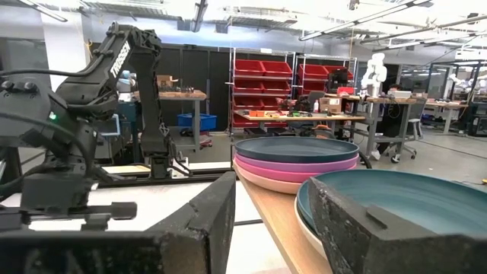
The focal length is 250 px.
How far are the pincers' tips from the dark teal plate at (437, 202)? 26.1 centimetres
